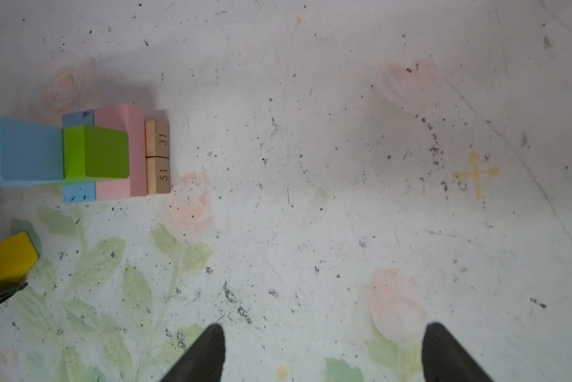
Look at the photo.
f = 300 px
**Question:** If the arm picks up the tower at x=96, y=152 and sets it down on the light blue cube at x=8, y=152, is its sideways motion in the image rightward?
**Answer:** no

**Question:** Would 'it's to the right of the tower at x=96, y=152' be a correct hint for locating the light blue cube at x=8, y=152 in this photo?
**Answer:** no

